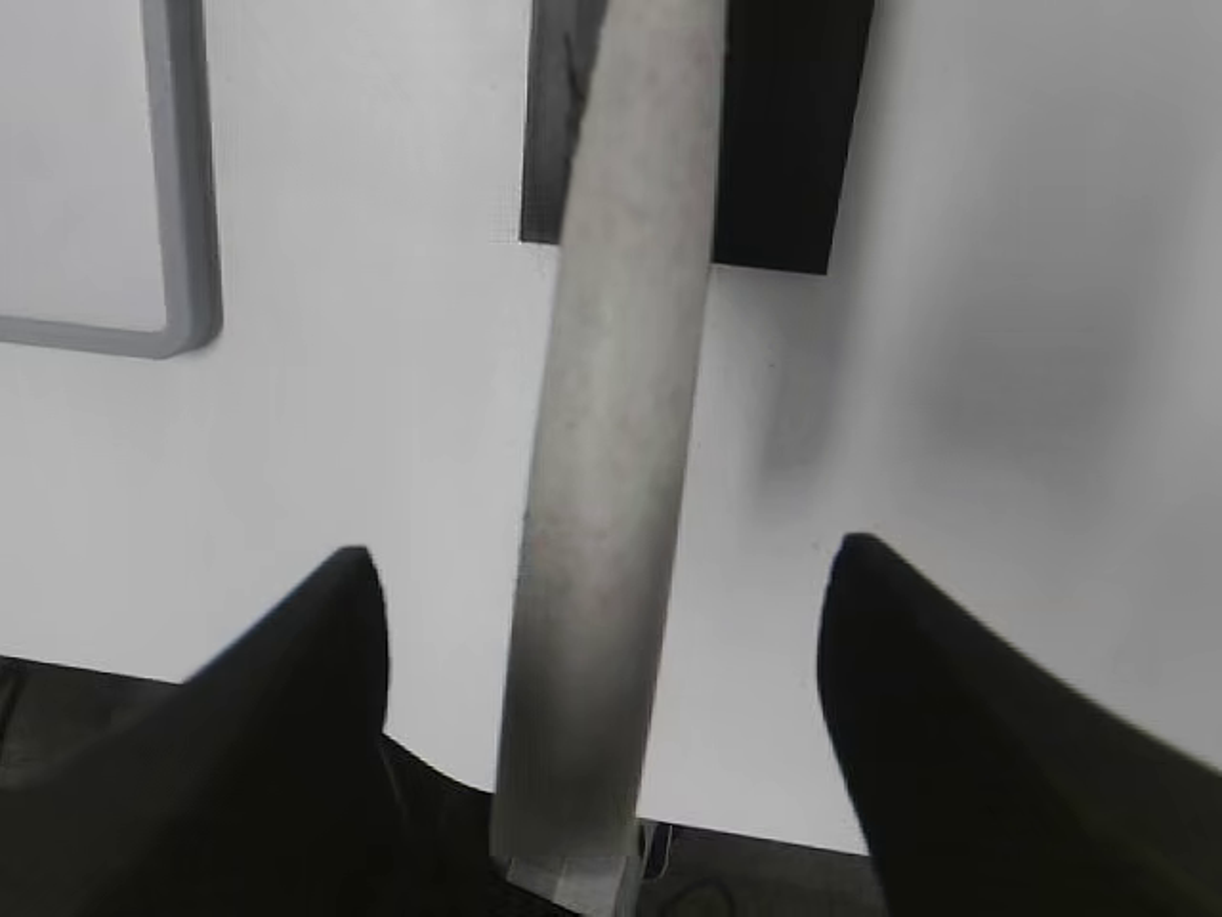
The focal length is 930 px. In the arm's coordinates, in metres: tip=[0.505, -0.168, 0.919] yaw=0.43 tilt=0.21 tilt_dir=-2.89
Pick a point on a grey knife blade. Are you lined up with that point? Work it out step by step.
Grey knife blade: pixel (611, 480)
Spot straight below the gripper: (605, 620)
Offset right in the image ≈ 0.002 m
Offset up in the image ≈ 0.023 m
Image right, in the arm's axes = (cos(yaw), sin(yaw)) = (cos(0.43), sin(0.43)) = (0.909, 0.417)
Image up, in the arm's axes = (-sin(yaw), cos(yaw)) = (-0.417, 0.909)
Move = offset right * image right + offset up * image up = 0.002 * (0.909, 0.417) + 0.023 * (-0.417, 0.909) = (-0.008, 0.022) m
New position = tip + move = (0.505, -0.168) + (-0.008, 0.022) = (0.497, -0.146) m
Length of the move = sqrt((-0.008)^2 + 0.022^2) = 0.023 m
Lined up (within 0.02 m)? 0.023 >= 0.02, so no
